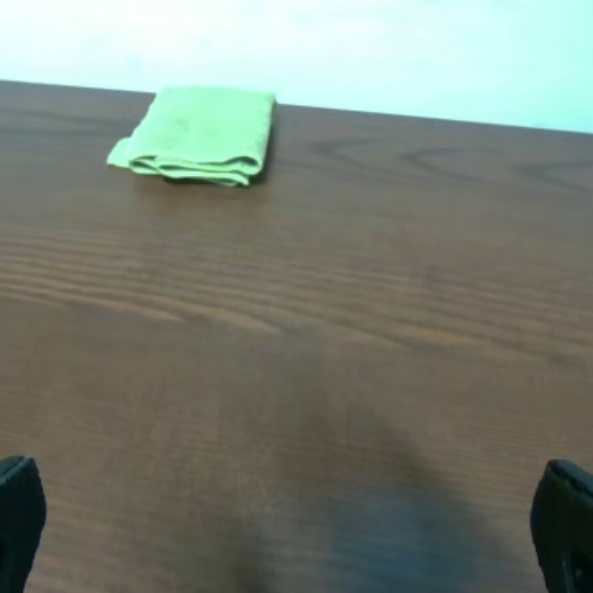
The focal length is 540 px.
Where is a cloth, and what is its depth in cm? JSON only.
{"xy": [201, 134], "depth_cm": 46.0}
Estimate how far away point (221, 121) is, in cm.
47.2
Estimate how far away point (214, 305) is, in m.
0.345
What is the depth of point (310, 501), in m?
0.248
